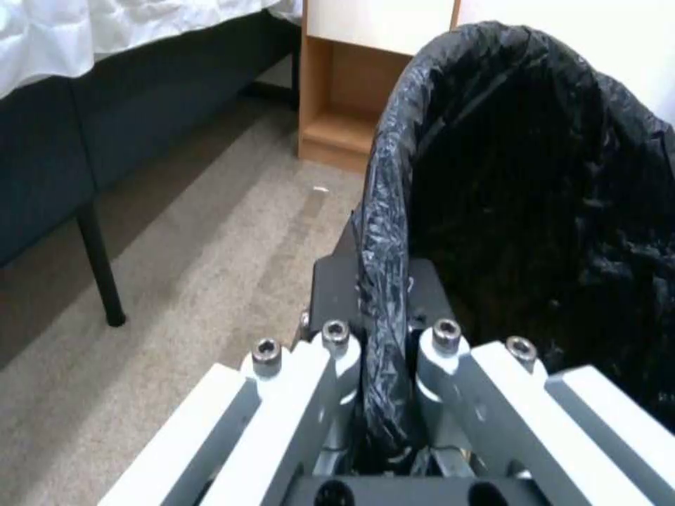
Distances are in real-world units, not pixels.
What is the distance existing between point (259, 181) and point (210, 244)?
25.2cm

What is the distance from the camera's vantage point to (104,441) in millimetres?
470

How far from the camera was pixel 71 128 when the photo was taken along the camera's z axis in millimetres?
431

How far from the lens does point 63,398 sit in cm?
50.4

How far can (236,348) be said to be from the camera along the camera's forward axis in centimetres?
59.5

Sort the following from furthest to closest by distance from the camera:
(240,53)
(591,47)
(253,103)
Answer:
(253,103) → (591,47) → (240,53)

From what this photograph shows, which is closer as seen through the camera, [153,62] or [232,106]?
[153,62]

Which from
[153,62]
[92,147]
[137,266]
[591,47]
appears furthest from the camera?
[591,47]

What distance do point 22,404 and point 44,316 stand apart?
14.0 centimetres

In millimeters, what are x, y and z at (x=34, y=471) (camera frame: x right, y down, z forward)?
(-388, 213, 440)

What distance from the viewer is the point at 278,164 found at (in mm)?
1053

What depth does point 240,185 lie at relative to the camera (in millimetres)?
949

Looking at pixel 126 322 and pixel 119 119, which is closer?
pixel 119 119

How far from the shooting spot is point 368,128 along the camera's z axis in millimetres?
1118

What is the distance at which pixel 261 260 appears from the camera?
2.466 ft

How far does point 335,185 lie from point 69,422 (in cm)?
71.9

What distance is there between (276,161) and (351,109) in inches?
13.31

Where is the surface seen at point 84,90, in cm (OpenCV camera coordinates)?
(-32.1, -15.5, 43.5)

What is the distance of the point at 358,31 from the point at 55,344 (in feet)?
2.69

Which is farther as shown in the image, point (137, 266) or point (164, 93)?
point (137, 266)

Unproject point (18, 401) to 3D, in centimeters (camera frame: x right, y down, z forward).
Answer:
(-46.0, 16.3, 49.5)

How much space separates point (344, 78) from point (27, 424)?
3.647 ft

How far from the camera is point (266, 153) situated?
108.7 centimetres
